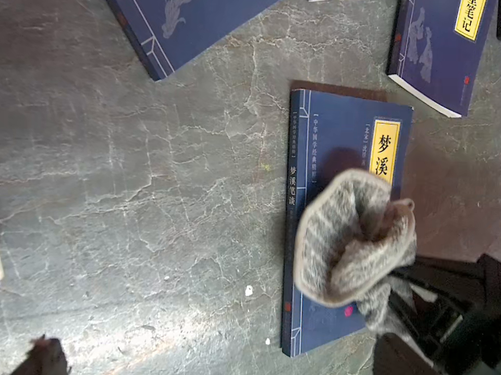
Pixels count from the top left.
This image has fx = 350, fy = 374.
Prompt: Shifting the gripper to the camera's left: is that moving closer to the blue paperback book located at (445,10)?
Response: no

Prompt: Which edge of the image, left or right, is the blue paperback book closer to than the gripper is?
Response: right

